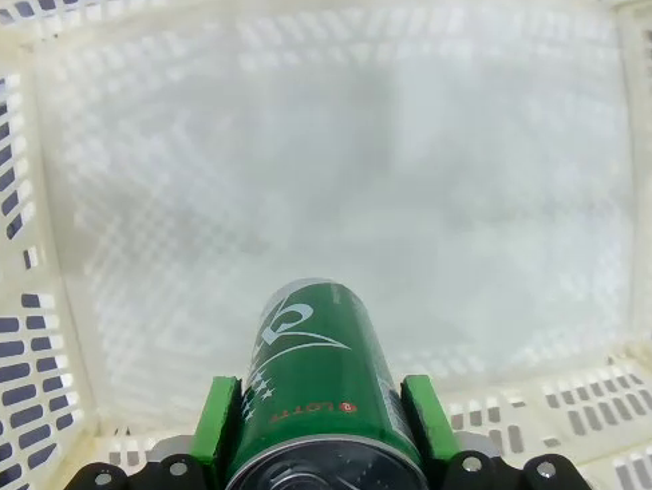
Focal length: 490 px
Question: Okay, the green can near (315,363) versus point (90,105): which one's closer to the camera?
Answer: Should be the green can near (315,363).

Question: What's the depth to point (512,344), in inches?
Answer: Its depth is about 10.9in.

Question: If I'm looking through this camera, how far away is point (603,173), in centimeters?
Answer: 26.3cm, roughly.

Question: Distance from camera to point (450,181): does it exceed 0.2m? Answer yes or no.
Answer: yes

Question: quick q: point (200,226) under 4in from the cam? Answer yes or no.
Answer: no

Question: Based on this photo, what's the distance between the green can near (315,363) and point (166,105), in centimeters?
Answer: 16.7cm or so.

